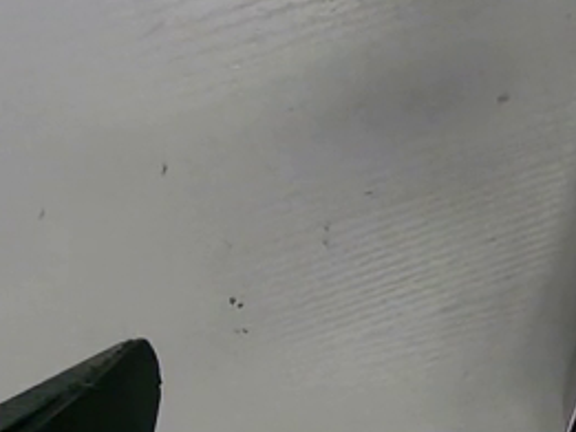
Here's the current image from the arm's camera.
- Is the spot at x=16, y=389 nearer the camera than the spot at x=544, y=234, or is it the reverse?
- The spot at x=544, y=234.
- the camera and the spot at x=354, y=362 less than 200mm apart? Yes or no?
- No.
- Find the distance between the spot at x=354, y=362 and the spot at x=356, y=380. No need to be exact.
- 7mm.
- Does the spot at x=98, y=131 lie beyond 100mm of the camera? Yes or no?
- Yes.
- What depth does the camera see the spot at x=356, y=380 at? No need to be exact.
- 301mm.
